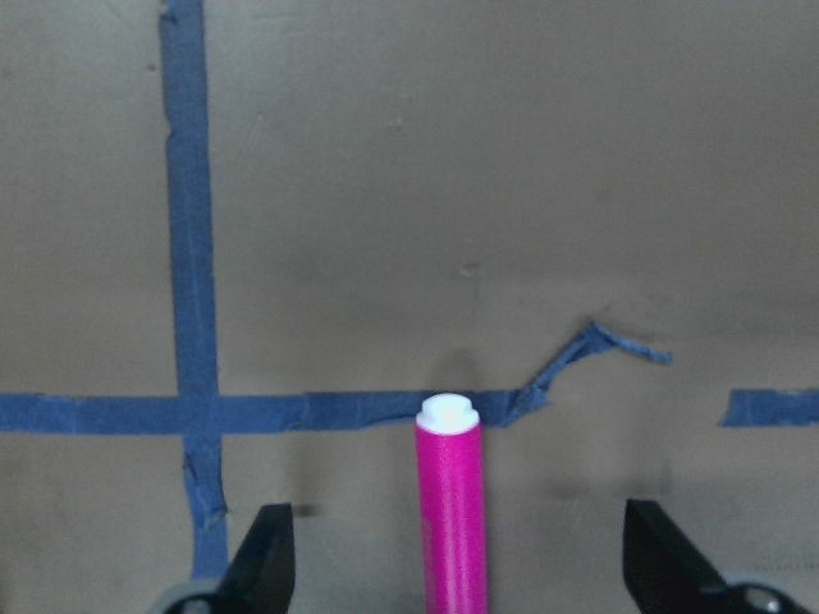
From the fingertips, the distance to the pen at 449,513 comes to 0.020m.
